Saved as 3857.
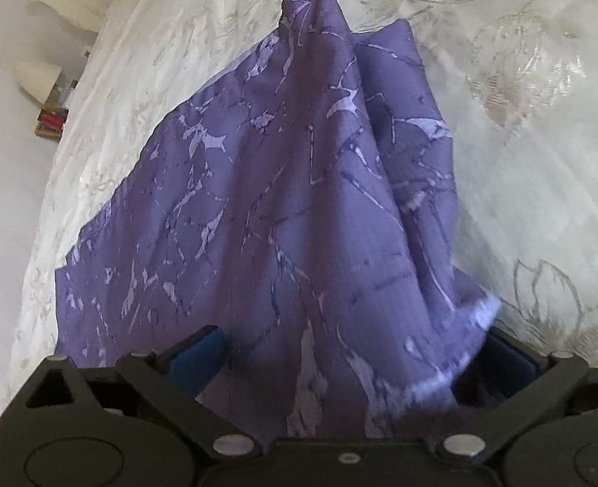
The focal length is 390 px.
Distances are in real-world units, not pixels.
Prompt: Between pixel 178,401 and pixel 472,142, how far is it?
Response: Approx. 5.0 in.

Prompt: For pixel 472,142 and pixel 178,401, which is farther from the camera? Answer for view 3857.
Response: Pixel 472,142.

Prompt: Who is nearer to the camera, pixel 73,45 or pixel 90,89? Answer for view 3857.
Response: Pixel 90,89.

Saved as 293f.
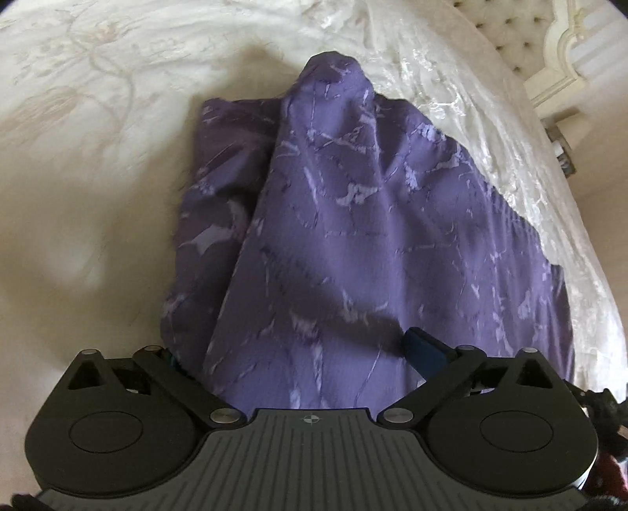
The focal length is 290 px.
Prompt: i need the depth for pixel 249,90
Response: Approx. 6.7 in.

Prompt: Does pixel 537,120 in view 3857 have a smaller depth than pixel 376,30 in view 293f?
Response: Yes.

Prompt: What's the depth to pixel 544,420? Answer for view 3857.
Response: Approx. 2.3 in.

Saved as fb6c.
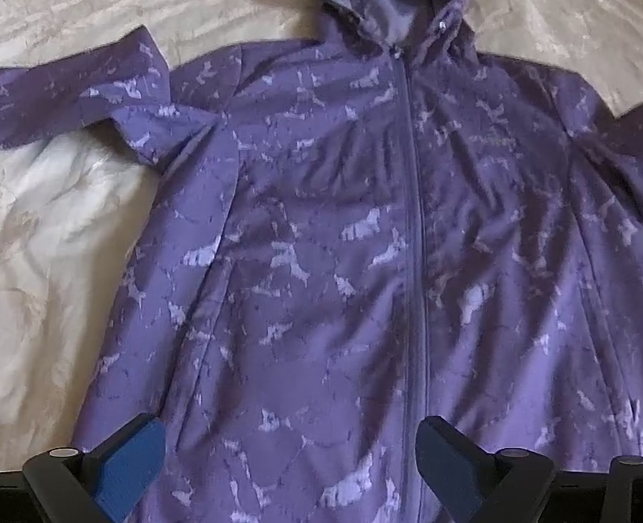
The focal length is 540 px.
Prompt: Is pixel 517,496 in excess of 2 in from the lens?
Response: Yes.

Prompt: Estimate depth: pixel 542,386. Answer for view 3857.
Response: Approx. 2.6 in.

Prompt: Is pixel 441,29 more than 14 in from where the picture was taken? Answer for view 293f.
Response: Yes.

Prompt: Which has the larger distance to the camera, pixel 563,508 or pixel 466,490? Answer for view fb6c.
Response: Pixel 466,490.

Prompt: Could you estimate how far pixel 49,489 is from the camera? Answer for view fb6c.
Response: Approx. 3.1 in.

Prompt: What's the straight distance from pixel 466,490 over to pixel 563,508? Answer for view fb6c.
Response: Approx. 1.0 in.

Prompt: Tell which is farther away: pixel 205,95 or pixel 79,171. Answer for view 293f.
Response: Pixel 205,95.

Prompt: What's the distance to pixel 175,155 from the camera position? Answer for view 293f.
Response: Approx. 5.2 in.

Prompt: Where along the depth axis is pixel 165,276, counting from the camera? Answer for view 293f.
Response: Approx. 4.7 in.

